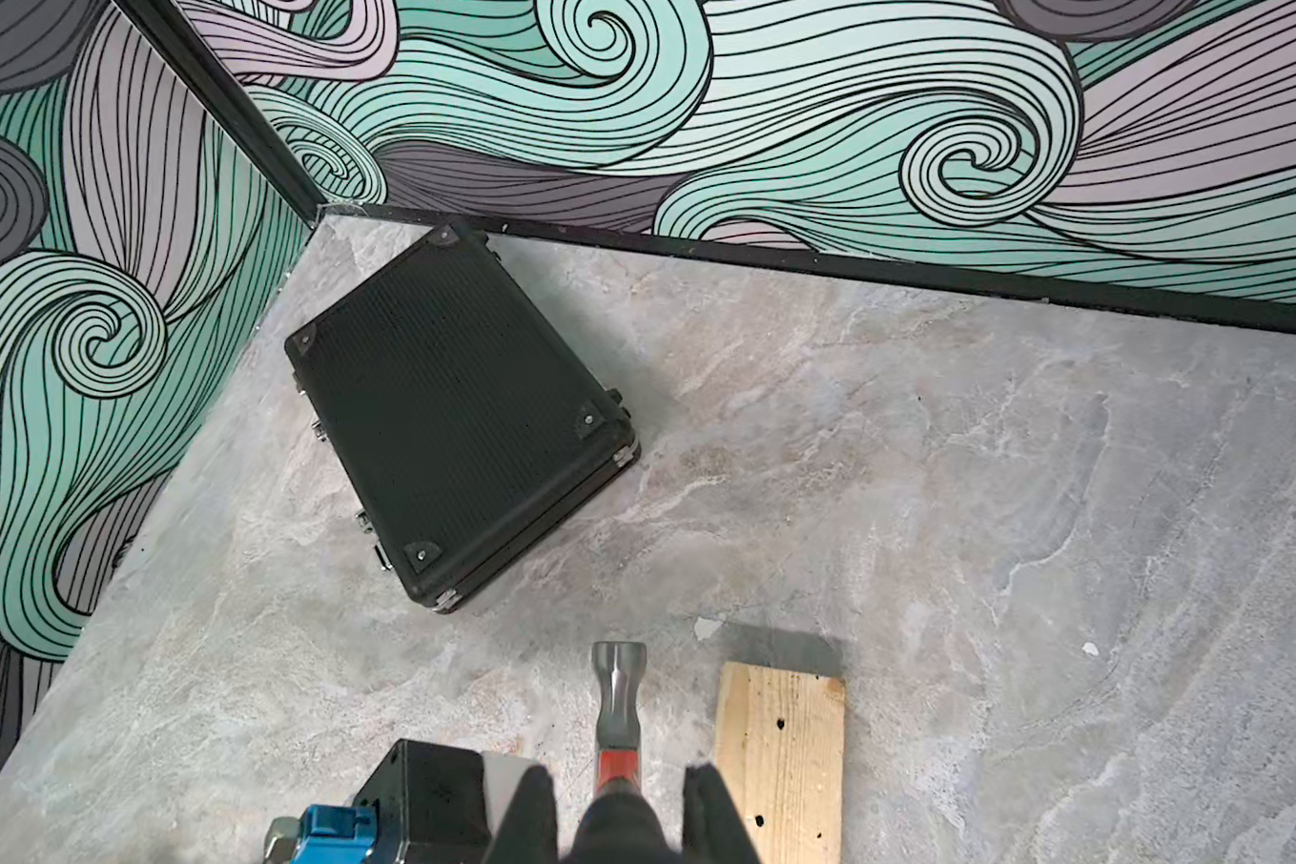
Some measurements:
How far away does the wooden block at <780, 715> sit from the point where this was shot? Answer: About 406 millimeters from the camera.
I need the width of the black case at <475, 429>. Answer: About 204 millimeters across.
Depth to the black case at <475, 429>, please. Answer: I'd estimate 524 millimeters.
